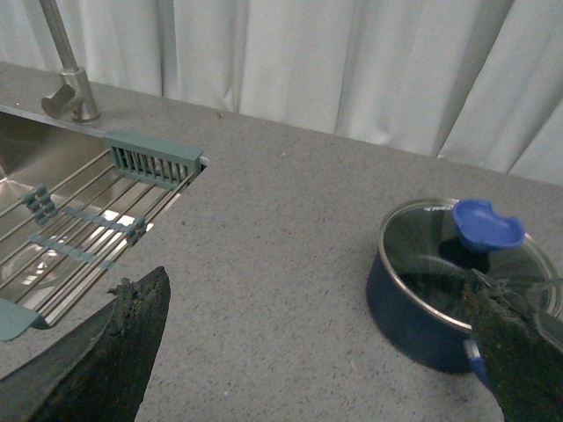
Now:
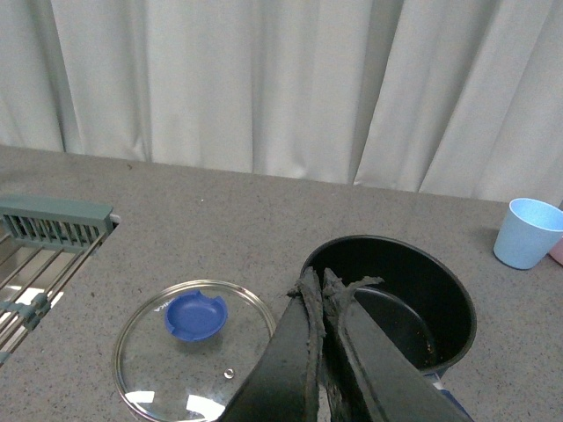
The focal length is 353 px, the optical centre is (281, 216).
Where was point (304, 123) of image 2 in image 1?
[396, 88]
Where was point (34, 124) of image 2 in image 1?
[140, 68]
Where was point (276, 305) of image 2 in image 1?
[347, 259]
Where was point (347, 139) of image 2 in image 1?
[439, 108]
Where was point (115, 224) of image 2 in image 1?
[203, 166]
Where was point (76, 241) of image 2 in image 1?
[168, 178]
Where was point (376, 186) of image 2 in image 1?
[462, 162]
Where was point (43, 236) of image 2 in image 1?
[140, 170]
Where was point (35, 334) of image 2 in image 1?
[136, 248]
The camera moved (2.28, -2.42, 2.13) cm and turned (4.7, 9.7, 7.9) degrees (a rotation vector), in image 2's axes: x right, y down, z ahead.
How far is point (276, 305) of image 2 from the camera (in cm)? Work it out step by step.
In image 1: (347, 259)
Lens distortion: small
With the camera's turn undone = (347, 259) rotated by (-4.7, -9.7, -7.9) degrees = (294, 282)
Parallax in y = 282 - 305 = -23 px
Pixels from centre = 282 - 216 = 66 px
Depth = (focal length × move down - pixels from centre × move ahead) / parallax = (353 × (-2.42) - 66 × 2.13) / (-23) = (-854.26 - 140.58) / (-23) = -994.84 / (-23) = 43.3 cm
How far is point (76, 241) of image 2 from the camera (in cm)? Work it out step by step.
In image 1: (168, 178)
Lens distortion: small
With the camera's turn undone = (168, 178) rotated by (-4.7, -9.7, -7.9) degrees = (96, 227)
Parallax in x = 96 - 76 = 20 px
Pixels from centre = 96 - 281 = -185 px
Depth = (focal length × move right - pixels from centre × move ahead) / parallax = (353 × 2.28 - (-185) × 2.13) / 20 = (804.84 - (-394.05)) / 20 = 1198.89 / 20 = 59.9 cm
